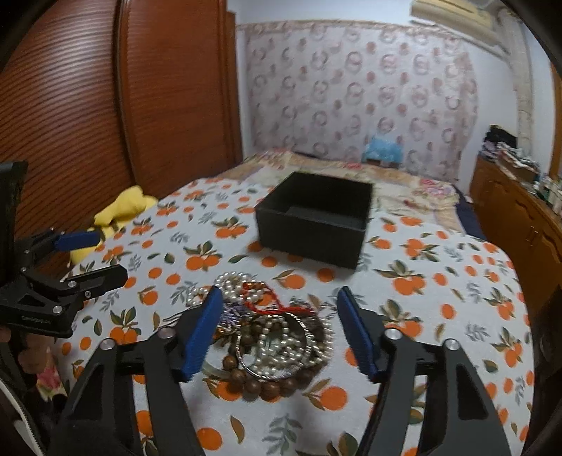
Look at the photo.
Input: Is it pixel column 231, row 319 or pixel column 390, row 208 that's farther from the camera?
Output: pixel column 390, row 208
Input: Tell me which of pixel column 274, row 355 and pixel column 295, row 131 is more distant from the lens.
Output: pixel column 295, row 131
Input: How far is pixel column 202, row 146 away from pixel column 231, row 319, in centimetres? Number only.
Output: 117.7
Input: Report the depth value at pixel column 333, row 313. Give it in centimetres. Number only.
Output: 19.6
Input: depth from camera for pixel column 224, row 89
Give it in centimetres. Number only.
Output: 109.0
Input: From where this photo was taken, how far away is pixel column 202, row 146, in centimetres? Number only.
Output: 110.8
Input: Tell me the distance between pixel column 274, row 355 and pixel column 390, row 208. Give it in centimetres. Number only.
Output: 93.3
